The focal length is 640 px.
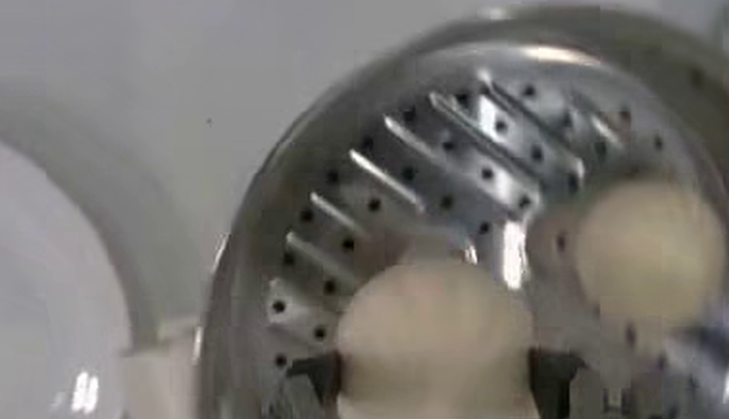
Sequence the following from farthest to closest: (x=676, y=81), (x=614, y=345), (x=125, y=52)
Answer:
(x=125, y=52) → (x=614, y=345) → (x=676, y=81)

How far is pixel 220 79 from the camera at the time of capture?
44.6cm

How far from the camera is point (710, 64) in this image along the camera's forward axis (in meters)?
0.273

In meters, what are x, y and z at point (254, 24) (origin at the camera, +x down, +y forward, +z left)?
(-0.126, 0.443, 0.073)

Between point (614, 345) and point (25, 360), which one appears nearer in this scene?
point (614, 345)

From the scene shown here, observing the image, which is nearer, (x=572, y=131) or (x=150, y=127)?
(x=572, y=131)

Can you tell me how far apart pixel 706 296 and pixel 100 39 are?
0.398m

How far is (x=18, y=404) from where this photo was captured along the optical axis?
0.457 metres

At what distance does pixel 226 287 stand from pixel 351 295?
79mm

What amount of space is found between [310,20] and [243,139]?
0.095 meters

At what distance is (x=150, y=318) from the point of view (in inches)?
18.24

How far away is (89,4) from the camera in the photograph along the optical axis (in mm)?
432

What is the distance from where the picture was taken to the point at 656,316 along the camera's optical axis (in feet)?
0.974

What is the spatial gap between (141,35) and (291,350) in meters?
0.246

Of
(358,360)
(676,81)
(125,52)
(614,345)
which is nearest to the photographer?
(358,360)

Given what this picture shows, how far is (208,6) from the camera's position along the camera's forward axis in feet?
1.439

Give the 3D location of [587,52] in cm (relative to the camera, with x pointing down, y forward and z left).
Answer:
(-7.6, 30.0, -10.8)

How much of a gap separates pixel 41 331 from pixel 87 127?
0.143 m

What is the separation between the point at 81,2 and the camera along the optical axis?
432mm

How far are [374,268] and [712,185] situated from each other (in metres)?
0.183

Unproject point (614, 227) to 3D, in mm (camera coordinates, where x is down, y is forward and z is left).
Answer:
(9, 299, -122)

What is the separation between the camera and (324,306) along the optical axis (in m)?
0.319
